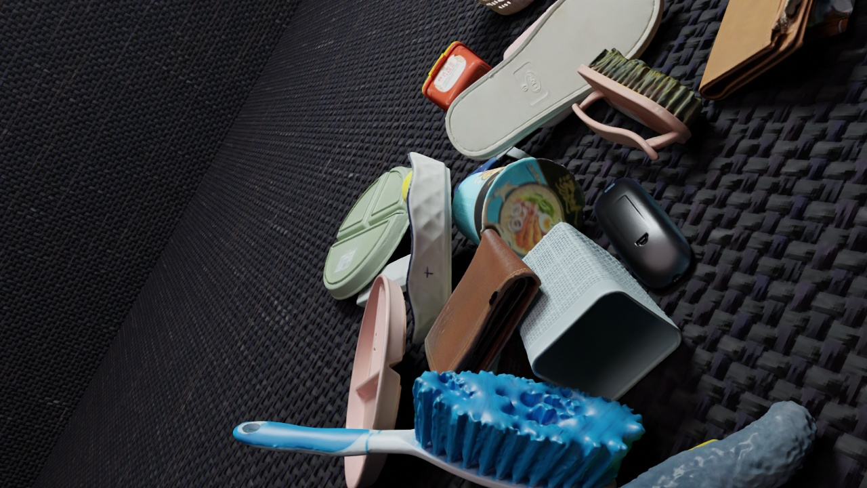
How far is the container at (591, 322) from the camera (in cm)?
49.8
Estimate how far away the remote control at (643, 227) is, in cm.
53.5
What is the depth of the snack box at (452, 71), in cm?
86.9
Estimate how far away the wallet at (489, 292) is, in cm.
52.1
